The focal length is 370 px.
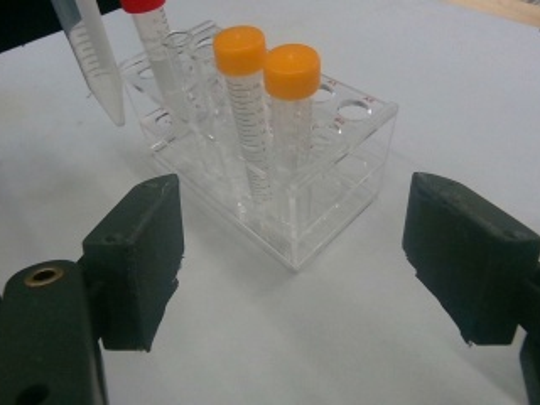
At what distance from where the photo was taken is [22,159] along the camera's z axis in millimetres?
293

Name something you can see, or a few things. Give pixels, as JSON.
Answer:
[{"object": "clear plastic rack", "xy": [340, 181]}]

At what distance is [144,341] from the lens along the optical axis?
0.074m

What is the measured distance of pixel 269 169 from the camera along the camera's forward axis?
0.176 metres

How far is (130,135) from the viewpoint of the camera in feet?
0.988

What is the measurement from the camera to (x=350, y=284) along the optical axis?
0.206m

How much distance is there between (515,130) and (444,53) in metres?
0.114

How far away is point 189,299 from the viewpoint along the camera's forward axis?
20.7 cm

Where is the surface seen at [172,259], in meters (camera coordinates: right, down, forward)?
(-0.024, 0.014, 0.091)

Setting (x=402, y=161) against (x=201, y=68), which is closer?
(x=201, y=68)

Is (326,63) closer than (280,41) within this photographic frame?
Yes

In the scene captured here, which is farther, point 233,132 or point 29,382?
point 233,132

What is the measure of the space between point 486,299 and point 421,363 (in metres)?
0.122

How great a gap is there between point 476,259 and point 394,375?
0.123 metres

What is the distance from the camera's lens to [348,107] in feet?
0.654

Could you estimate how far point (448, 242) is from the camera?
8.5 centimetres

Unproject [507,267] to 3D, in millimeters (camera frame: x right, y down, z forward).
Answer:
(46, 13, 70)

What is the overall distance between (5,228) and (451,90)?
1.178 feet
